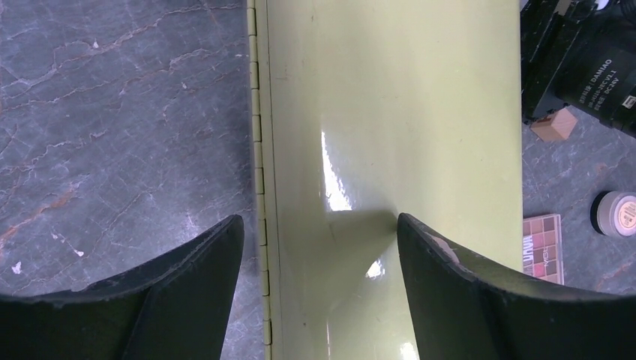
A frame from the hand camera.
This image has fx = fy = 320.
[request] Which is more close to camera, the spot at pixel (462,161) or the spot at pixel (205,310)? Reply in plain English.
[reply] Of the spot at pixel (462,161) and the spot at pixel (205,310), the lower depth value goes to the spot at pixel (205,310).
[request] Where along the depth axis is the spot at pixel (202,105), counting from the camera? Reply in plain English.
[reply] In this image, the depth of the spot at pixel (202,105) is roughly 30.9 cm.
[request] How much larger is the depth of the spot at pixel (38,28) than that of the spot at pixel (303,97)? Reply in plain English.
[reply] Along the depth axis, the spot at pixel (38,28) lies beyond the spot at pixel (303,97) by 14.1 cm.
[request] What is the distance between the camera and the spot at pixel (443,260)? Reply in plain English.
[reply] The camera sees the spot at pixel (443,260) at a depth of 9.1 cm.
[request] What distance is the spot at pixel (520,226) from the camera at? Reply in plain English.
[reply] The image puts the spot at pixel (520,226) at a depth of 18.7 cm.
